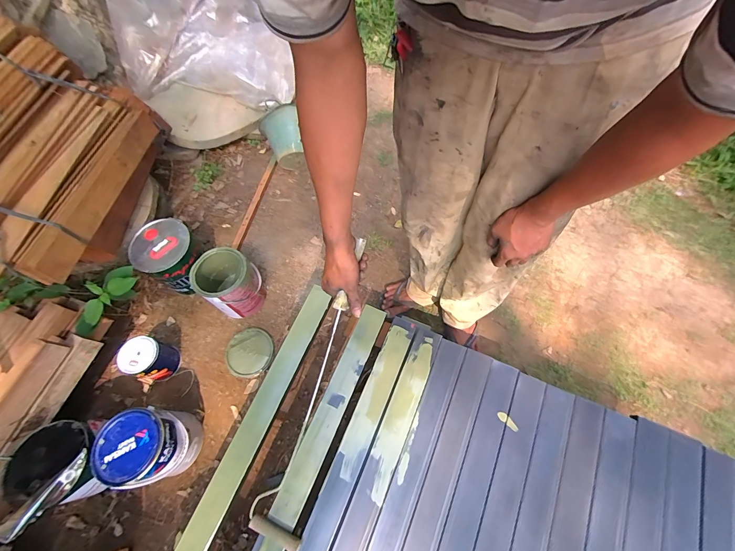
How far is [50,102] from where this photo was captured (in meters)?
0.911

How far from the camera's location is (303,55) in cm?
35.0

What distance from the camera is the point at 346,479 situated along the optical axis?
63.5 centimetres

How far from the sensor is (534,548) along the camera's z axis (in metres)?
0.574

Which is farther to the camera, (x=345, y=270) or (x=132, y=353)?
(x=132, y=353)

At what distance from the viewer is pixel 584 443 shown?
63.8cm

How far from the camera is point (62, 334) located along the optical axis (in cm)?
94.6

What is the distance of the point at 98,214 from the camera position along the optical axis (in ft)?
2.889

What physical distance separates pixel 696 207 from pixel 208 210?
6.069 feet

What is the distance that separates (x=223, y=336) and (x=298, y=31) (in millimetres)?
967

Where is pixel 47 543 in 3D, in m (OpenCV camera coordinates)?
(-0.856, 0.718, 0.854)

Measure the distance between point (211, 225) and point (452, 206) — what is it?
0.955 meters

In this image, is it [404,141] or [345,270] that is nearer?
[345,270]

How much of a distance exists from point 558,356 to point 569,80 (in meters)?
0.808

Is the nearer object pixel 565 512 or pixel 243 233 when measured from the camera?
pixel 565 512

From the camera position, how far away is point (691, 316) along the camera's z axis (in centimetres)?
100.5

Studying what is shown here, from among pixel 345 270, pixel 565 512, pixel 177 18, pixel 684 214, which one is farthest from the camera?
pixel 177 18

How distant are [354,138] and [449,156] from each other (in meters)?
0.219

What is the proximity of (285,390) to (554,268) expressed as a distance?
968 millimetres

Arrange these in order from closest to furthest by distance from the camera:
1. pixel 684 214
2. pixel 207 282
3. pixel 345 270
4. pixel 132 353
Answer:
1. pixel 345 270
2. pixel 132 353
3. pixel 207 282
4. pixel 684 214

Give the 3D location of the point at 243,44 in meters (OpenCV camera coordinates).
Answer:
(-0.525, -0.977, 1.349)

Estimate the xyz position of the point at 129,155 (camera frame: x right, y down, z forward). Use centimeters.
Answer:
(-74.3, -37.4, 99.6)

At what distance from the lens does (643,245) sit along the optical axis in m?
1.121
